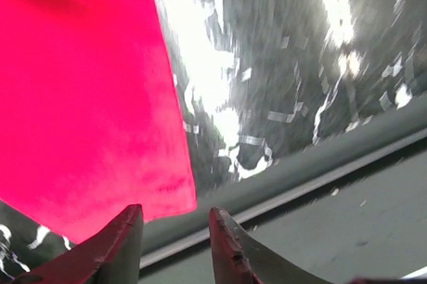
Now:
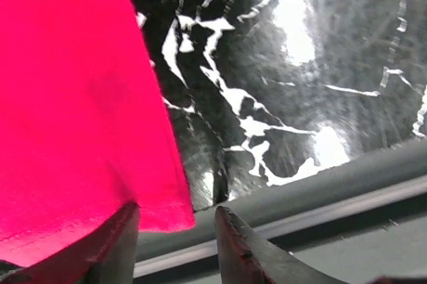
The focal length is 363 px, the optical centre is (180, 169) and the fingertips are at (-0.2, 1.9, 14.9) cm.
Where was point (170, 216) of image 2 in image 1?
[182, 200]
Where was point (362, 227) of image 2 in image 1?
[296, 206]
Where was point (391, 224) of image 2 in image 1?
[312, 201]
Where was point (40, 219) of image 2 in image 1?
[87, 202]
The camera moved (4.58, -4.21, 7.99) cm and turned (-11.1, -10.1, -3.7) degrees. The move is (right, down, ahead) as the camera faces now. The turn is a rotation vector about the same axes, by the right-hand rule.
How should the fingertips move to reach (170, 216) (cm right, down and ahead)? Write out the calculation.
In image 1: (182, 200)
Lens distortion: small
With the camera's turn undone = (182, 200) rotated by (11.1, 10.1, 3.7) degrees = (247, 131)
Shift in y = 131 - 216 = -85 px
Pixels from centre = 131 - 169 = -38 px
Depth = (focal length * move down - pixels from centre * move ahead) / shift = (363 * (-4.21) - (-38) * 7.99) / (-85) = (-1528.23 - (-303.62)) / (-85) = -1224.61 / (-85) = 14.4 cm
Right of the camera = (x - centre x) * depth / focal length = (170 - 180) * 14.4 / 363 = -0.4 cm
Down from the camera = (y - centre y) * depth / focal length = (216 - 169) * 14.4 / 363 = 1.9 cm
From the fingertips = (right, down, depth) - fingertips = (-0.4, 1.9, 14.4) - (-0.2, 1.9, 14.9) = (-0.2, 0.0, -0.5) cm
Is that point where the fingertips would close? yes
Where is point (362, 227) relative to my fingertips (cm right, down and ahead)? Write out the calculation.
In image 1: (296, 206)
Lens distortion: small
With the camera's turn undone = (296, 206) rotated by (11.1, 10.1, 3.7) degrees = (371, 146)
Shift in y = 146 - 227 = -81 px
Pixels from centre = 146 - 169 = -23 px
Depth = (focal length * move down - pixels from centre * move ahead) / shift = (363 * (-4.21) - (-23) * 7.99) / (-81) = (-1528.23 - (-183.77)) / (-81) = -1344.46 / (-81) = 16.6 cm
Right of the camera = (x - centre x) * depth / focal length = (362 - 180) * 16.6 / 363 = 8.3 cm
Down from the camera = (y - centre y) * depth / focal length = (227 - 169) * 16.6 / 363 = 2.7 cm
From the fingertips = (right, down, depth) - fingertips = (8.3, 2.7, 16.6) - (-0.2, 1.9, 14.9) = (8.5, 0.8, 1.7) cm
Is that point where the fingertips would close? no
